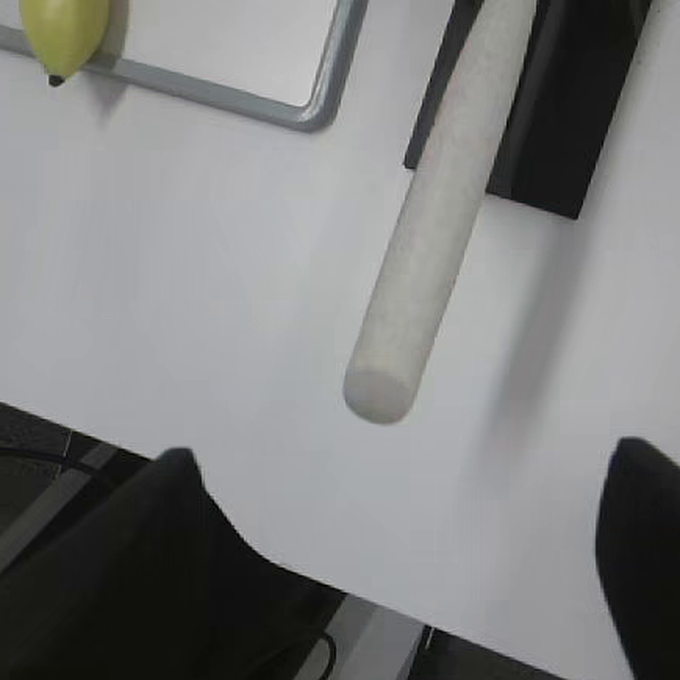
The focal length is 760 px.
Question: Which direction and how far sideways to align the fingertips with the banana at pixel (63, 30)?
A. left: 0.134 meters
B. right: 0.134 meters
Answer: A

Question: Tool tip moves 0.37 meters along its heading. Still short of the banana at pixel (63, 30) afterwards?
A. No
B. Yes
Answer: A

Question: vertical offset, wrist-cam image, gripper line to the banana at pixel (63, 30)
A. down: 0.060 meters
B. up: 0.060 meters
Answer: B

